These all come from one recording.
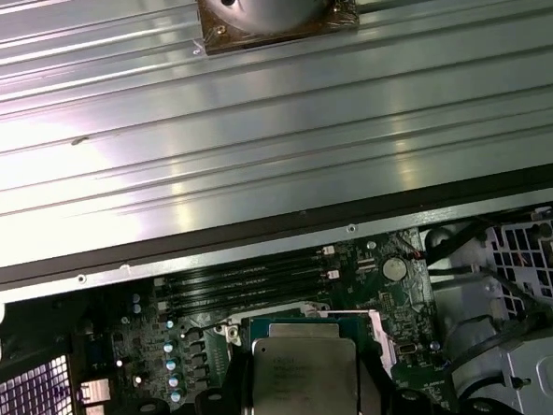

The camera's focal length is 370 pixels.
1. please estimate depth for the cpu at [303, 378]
About 14.8 centimetres.
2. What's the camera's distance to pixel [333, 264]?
About 31.3 centimetres.
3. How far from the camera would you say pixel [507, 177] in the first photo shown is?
About 18.3 centimetres.
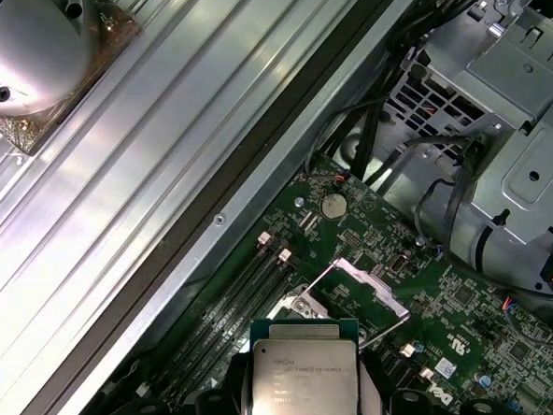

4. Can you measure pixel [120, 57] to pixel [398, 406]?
About 36.0 centimetres.
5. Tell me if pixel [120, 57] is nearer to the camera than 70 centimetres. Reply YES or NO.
YES.
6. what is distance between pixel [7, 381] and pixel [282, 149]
About 34.9 centimetres.
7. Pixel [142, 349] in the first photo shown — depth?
About 32.4 centimetres.
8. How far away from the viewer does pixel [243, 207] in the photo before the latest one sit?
About 36.8 centimetres.
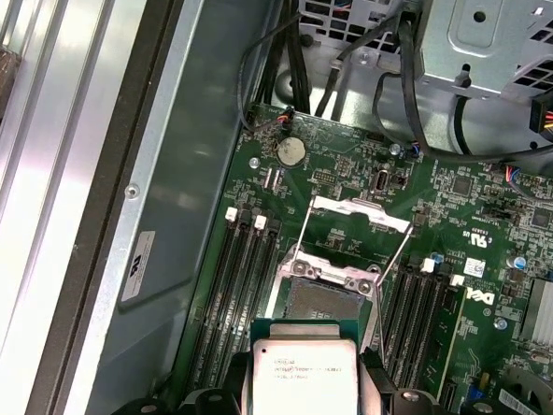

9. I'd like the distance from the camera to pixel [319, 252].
About 26.3 centimetres.
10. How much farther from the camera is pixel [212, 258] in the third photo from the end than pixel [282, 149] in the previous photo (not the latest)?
3.0 centimetres.
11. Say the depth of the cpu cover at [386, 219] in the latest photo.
About 21.7 centimetres.
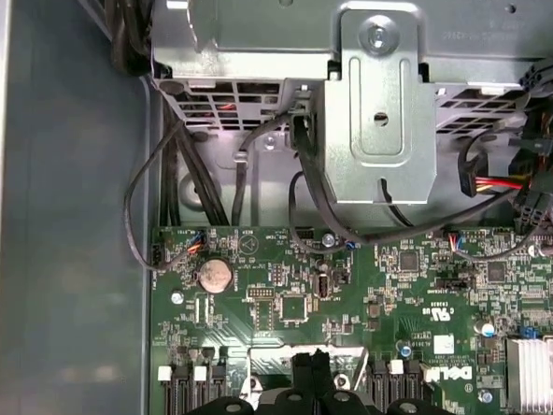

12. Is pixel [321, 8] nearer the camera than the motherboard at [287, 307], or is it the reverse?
Pixel [321, 8].
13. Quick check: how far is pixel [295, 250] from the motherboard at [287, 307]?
About 3.6 centimetres.
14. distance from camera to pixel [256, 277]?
About 23.1 centimetres.
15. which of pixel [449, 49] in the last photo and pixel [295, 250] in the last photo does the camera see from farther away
Pixel [295, 250] in the last photo.
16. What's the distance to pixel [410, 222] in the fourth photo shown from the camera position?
About 24.9 centimetres.
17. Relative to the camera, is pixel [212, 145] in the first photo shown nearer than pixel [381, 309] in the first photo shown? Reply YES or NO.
NO.
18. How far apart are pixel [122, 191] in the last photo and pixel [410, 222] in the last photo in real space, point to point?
About 18.1 centimetres.
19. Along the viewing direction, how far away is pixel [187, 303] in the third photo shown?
About 25.6 centimetres.
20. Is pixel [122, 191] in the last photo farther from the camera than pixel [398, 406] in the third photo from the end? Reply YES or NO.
YES.
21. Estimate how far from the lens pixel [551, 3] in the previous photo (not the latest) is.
About 18.7 centimetres.
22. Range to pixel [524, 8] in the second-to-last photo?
About 18.3 centimetres.
